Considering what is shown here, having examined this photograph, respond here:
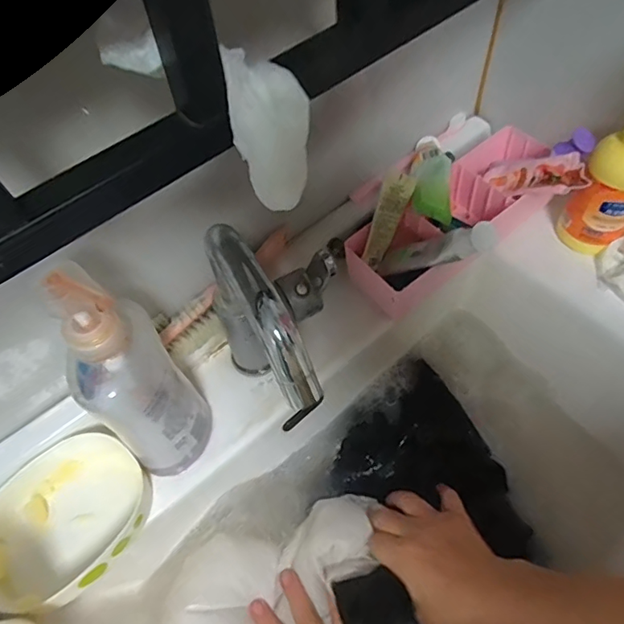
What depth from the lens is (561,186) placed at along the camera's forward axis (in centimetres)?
47.8

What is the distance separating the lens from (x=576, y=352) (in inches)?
20.58

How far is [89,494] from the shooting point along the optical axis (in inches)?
17.35

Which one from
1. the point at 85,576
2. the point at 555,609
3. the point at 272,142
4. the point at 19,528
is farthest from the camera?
the point at 19,528

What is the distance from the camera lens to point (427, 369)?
0.571m

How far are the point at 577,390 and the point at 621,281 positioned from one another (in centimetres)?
12.2

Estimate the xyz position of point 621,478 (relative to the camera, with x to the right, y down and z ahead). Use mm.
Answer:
(322, 173, 526)

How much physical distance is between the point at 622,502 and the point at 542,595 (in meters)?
0.239

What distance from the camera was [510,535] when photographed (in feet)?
1.556

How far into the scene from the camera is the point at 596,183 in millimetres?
469

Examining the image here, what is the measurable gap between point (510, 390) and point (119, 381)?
43.5cm

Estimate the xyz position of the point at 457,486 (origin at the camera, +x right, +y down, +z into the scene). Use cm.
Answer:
(14.5, 17.3, 50.3)

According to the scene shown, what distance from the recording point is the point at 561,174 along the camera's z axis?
0.488 metres

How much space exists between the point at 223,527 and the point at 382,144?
46.9 centimetres

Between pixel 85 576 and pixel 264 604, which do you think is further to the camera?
pixel 264 604

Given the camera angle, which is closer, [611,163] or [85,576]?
[85,576]

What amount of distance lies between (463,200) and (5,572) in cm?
55.4

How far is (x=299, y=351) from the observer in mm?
305

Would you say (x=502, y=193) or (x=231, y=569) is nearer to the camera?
(x=231, y=569)

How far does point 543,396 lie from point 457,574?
249 mm

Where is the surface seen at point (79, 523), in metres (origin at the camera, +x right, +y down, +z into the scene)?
(-0.195, 0.177, 0.425)

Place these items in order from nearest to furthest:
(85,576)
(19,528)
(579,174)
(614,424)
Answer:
1. (85,576)
2. (19,528)
3. (579,174)
4. (614,424)

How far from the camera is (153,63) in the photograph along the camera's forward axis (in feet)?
0.704
